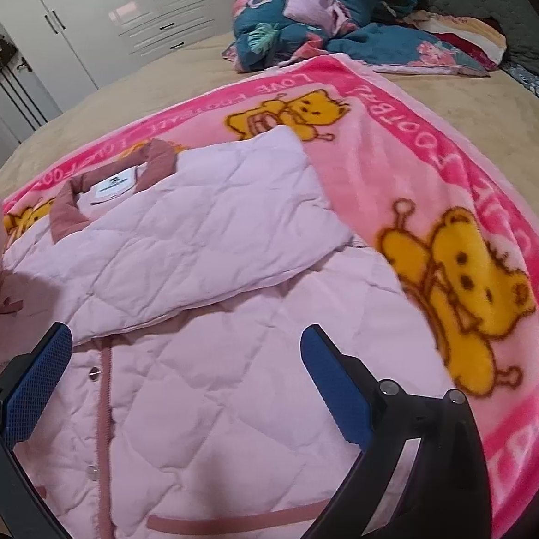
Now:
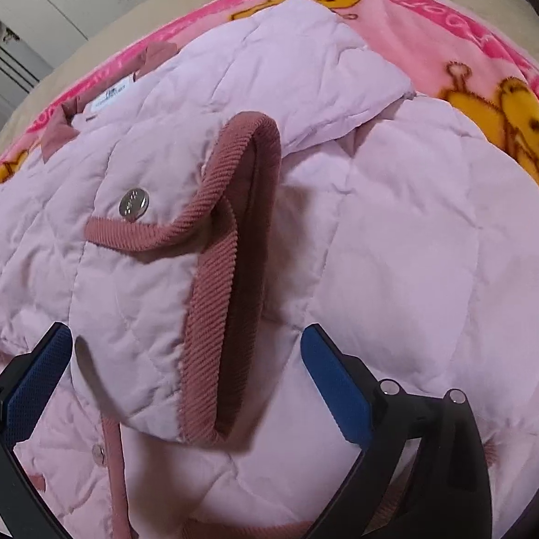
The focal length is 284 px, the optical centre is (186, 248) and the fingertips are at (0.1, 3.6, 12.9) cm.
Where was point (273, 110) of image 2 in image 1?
[232, 262]
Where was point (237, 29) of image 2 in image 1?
[225, 161]
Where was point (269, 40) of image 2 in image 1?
[245, 187]
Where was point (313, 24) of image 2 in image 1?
[282, 173]
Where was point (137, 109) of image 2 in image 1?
[135, 224]
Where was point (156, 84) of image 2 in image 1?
[153, 204]
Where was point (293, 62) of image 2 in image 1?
[257, 217]
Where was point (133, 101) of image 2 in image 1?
[133, 215]
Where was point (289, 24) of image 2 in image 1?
[265, 167]
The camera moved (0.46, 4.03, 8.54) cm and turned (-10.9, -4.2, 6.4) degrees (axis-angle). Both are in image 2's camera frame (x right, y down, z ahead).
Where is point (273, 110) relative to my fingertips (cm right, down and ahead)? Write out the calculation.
Same point in image 1: (232, 262)
Lens distortion: too large to triangulate
Depth by eye ≈ 14.3 cm
Right of the camera ≈ 5.0 cm
Down from the camera ≈ -7.8 cm
Offset = (right, down, depth) - fingertips = (5.0, -7.8, 14.3) - (0.1, 3.6, 12.9) = (4.9, -11.4, 1.4) cm
Would closing now pinch that exact spot? no
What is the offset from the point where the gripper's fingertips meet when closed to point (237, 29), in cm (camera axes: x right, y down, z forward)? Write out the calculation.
Same point in image 1: (225, 161)
Lens distortion: too large to triangulate
Depth by eye ≈ 20.0 cm
Right of the camera ≈ 4.7 cm
Down from the camera ≈ -20.1 cm
Offset = (right, down, depth) - fingertips = (4.7, -20.1, 20.0) - (0.1, 3.6, 12.9) = (4.6, -23.7, 7.1) cm
Would closing now pinch that exact spot? no
